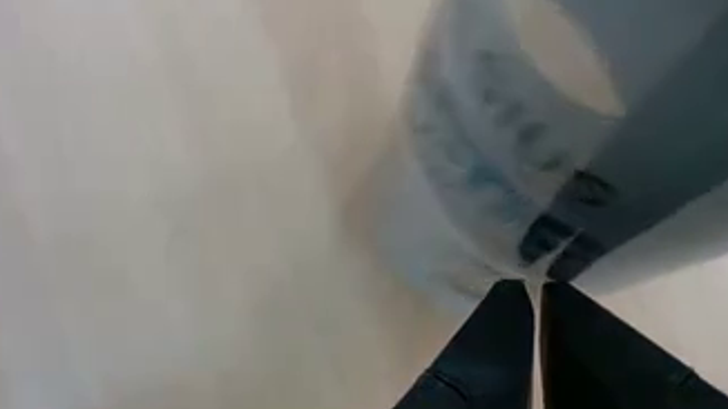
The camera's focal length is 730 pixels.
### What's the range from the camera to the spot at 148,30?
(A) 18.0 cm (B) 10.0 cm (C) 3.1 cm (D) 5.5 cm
A

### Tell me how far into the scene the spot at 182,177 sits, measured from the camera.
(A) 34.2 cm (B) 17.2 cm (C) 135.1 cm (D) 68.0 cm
B

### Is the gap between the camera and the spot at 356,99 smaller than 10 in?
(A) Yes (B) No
A

